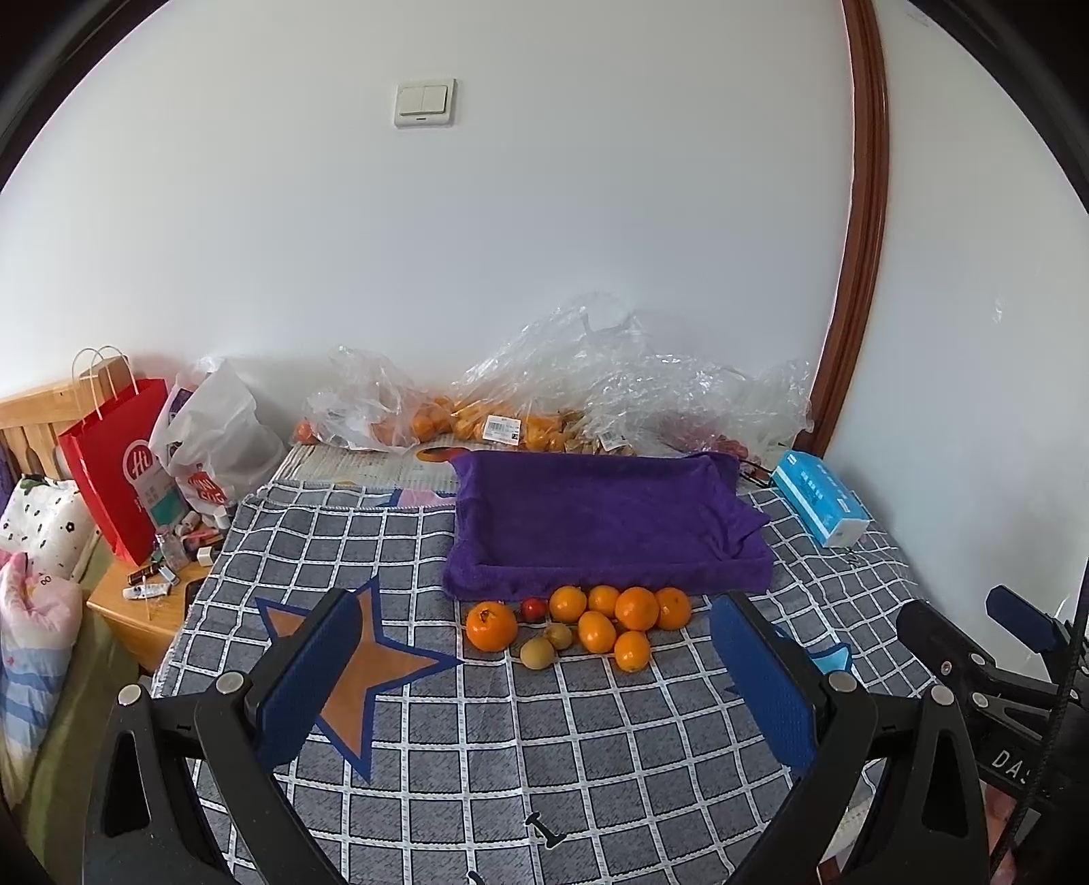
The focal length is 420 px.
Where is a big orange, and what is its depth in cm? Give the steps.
Position in the image: (491, 625)
Endpoints: (464, 626), (518, 626)
Span in the image = 518 - 464 = 54 px
Real span ≈ 4.4 cm
Depth = focal length × real span / span in the image = 420 × 4.4 / 54 = 34.2 cm
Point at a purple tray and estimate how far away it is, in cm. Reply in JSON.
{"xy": [599, 524], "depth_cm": 48.0}
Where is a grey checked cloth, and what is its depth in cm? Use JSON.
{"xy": [476, 749], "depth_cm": 24.9}
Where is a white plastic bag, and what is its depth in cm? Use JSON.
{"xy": [210, 443], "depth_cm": 48.8}
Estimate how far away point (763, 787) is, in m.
0.223
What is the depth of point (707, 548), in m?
0.456
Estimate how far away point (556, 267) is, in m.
0.579
